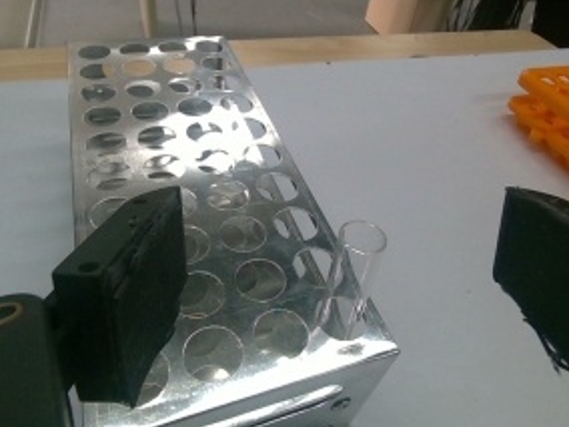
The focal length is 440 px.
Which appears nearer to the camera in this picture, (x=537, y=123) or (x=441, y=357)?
(x=441, y=357)

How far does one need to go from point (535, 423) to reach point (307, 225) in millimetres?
154

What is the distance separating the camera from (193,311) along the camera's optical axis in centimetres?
15.2

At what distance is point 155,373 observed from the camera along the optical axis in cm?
13.5

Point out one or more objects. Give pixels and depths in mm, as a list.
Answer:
- metal rack [223, 267]: 166 mm

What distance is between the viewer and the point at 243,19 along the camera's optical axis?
2.051 m

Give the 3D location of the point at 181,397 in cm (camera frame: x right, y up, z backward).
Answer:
(-3.1, -5.5, -13.1)

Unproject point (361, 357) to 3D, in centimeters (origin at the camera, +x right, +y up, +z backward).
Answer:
(2.6, -4.9, -14.8)

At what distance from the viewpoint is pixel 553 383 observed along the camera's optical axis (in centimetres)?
22.8

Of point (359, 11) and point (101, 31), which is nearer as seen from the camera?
point (101, 31)

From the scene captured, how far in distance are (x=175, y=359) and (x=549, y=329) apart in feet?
0.346

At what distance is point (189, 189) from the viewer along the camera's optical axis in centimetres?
19.3

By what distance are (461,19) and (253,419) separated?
1.906 meters

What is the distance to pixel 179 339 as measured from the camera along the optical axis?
14.4 centimetres

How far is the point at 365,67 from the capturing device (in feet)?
1.484

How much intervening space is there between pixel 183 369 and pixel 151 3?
158.6 cm

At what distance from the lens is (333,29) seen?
208.5cm

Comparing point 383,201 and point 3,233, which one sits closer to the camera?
point 3,233
